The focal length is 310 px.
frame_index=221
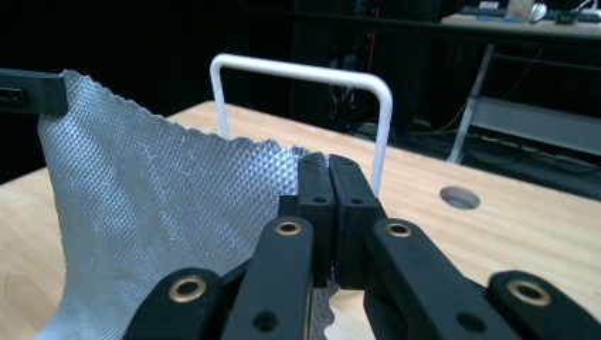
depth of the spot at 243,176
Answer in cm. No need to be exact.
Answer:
13 centimetres from the camera.
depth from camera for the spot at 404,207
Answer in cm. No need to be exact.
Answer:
Roughly 39 centimetres.
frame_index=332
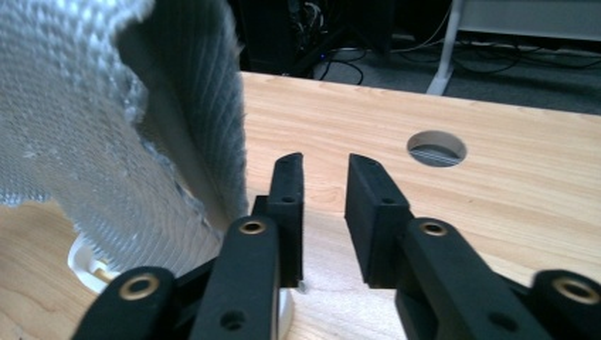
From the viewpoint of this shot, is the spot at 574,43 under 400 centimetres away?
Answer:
Yep.
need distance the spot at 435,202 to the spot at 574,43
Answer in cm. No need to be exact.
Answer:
They're about 181 centimetres apart.
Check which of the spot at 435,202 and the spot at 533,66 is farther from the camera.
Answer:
The spot at 533,66 lies farther out.
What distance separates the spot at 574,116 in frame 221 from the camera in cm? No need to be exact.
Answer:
Somewhere near 129 centimetres.
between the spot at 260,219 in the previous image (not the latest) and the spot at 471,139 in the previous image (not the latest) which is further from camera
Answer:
The spot at 471,139 in the previous image (not the latest) is more distant.
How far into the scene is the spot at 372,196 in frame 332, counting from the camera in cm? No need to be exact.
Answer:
Approximately 8 centimetres.
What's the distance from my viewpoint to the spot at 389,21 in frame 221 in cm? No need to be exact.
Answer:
The depth is 101 centimetres.
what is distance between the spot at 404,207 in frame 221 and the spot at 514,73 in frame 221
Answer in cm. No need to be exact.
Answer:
159 centimetres or so.
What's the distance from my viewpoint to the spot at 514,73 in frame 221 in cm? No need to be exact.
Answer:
155 centimetres or so.
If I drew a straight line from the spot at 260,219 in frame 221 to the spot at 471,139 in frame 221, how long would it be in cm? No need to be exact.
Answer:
207 centimetres
